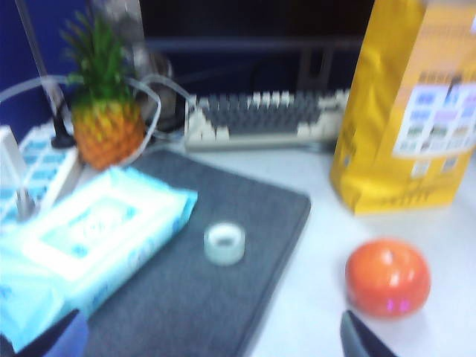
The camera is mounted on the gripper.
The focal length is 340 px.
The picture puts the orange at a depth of 302 millimeters.
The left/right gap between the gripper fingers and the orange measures 136 millimeters right.
